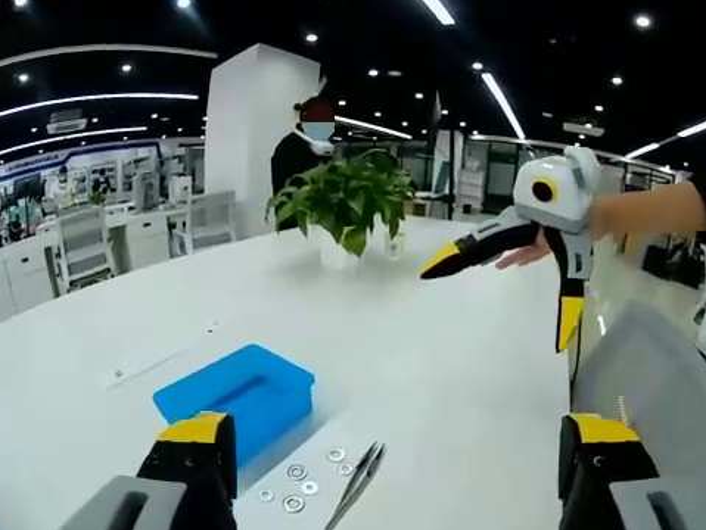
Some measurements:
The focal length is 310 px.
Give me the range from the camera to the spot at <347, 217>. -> Depth: 0.783 meters.
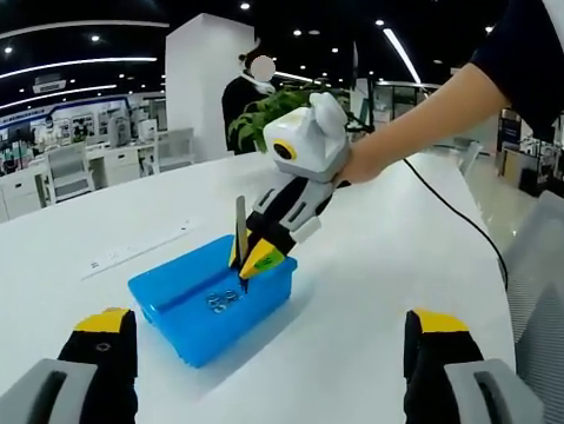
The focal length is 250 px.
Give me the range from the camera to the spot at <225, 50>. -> Depth: 2.878 meters.
